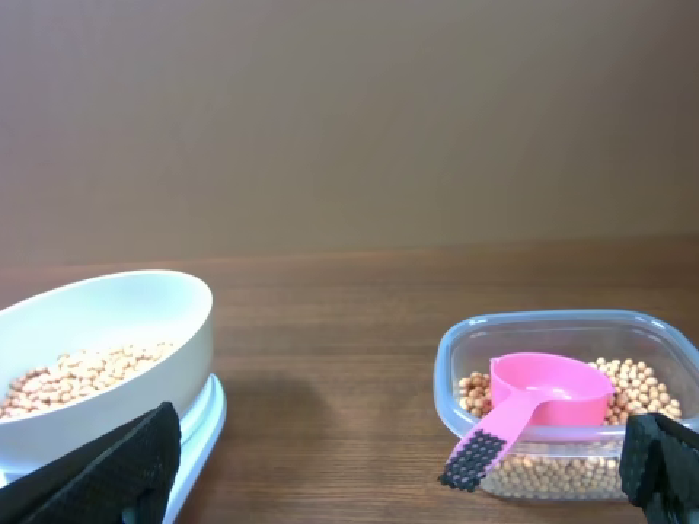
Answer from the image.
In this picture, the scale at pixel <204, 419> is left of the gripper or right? left
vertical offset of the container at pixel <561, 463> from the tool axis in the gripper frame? down 13.5 cm
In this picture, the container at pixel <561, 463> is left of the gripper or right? right
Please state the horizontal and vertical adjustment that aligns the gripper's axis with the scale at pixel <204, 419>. left 14.4 cm / down 16.7 cm
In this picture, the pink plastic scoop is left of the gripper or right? right
